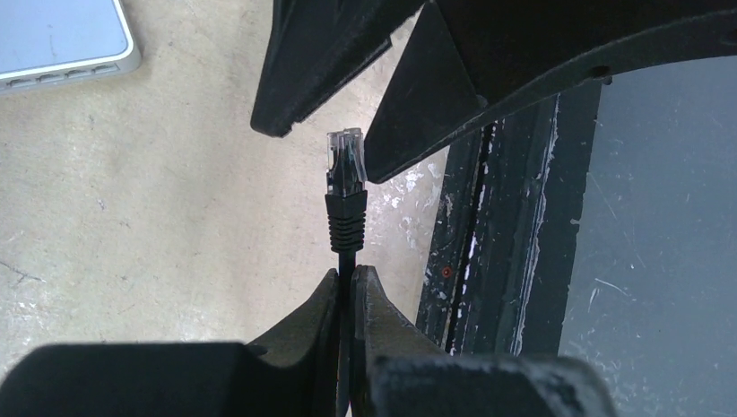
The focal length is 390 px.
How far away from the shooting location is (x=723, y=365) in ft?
1.372

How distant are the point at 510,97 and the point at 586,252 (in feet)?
1.012

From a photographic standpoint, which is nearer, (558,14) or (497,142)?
(558,14)

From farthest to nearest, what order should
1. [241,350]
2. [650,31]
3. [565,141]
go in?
1. [565,141]
2. [650,31]
3. [241,350]

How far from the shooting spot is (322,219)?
0.963ft

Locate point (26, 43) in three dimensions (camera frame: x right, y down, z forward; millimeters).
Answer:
(-194, -93, 220)

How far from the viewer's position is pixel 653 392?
38.5 cm

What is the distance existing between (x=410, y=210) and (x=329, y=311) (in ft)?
0.737

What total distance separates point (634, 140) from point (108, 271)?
1.568 ft

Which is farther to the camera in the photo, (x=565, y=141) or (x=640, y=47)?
(x=565, y=141)

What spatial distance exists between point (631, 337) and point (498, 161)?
0.229 metres

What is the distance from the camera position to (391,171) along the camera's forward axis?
14.2 cm

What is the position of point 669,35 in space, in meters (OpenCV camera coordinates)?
(0.074, -0.042, 0.092)

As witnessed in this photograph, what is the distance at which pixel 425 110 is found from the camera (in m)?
0.135

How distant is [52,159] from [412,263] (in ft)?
0.842

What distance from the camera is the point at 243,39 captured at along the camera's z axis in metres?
0.280

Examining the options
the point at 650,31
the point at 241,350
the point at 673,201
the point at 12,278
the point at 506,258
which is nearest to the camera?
the point at 241,350

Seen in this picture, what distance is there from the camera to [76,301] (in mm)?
241

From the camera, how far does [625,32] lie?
92 millimetres

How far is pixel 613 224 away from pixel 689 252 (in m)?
0.115

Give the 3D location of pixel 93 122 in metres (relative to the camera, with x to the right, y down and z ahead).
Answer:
(-0.177, -0.055, 0.248)

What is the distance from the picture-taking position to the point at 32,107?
0.238 metres

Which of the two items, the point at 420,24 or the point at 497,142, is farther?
the point at 497,142
